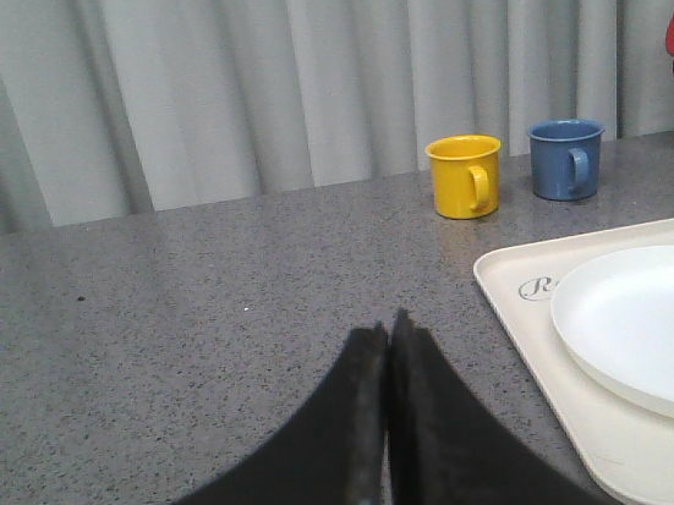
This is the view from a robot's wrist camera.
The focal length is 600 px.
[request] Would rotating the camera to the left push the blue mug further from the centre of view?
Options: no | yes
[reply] yes
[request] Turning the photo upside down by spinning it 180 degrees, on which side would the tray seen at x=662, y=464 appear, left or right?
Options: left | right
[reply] left
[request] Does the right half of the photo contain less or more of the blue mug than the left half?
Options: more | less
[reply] more
